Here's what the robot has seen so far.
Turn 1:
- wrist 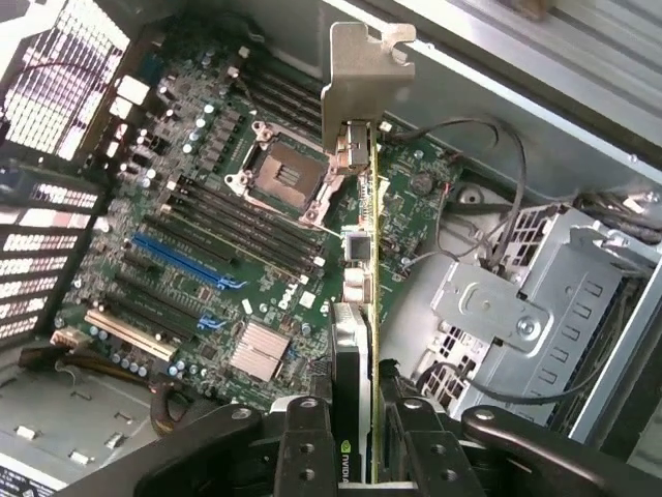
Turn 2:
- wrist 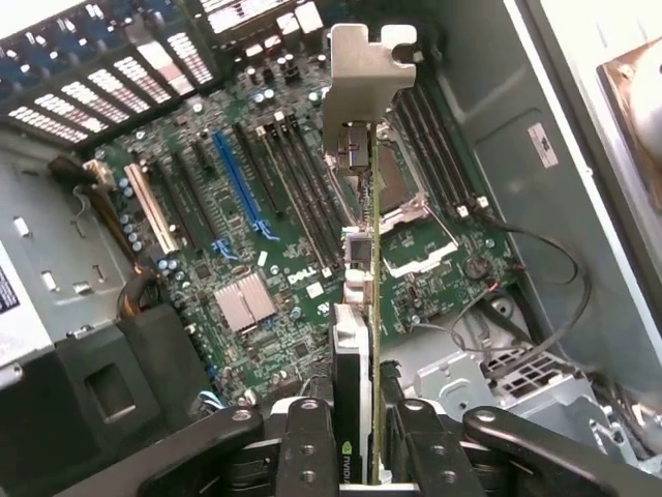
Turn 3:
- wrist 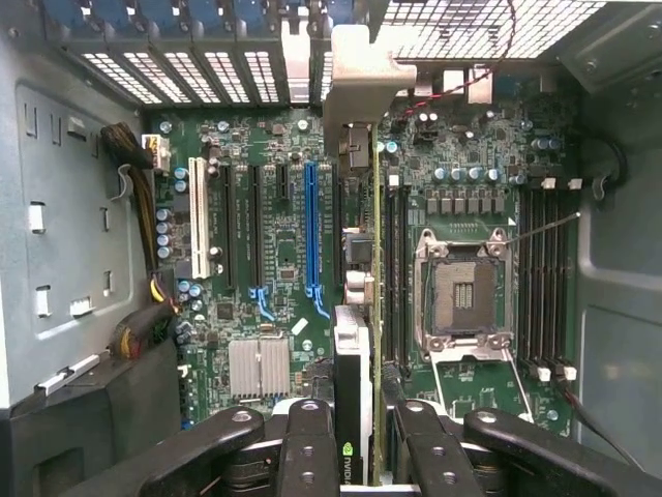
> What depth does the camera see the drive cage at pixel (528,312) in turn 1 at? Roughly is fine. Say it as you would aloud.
thirty-one centimetres
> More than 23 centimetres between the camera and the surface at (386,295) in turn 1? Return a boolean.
true
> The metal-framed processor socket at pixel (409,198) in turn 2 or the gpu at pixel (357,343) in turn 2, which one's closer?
the gpu
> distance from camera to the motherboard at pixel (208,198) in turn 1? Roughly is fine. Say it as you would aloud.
thirty-eight centimetres
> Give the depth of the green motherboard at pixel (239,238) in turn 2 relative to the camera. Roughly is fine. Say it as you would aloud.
thirty-eight centimetres
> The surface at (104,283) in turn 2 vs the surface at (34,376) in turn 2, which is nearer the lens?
the surface at (34,376) in turn 2
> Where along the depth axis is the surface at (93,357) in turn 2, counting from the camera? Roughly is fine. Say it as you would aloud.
twenty-five centimetres
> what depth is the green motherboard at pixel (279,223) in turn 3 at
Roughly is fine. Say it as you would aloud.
thirty-one centimetres
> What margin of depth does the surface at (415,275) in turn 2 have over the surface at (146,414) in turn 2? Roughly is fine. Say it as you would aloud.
thirteen centimetres
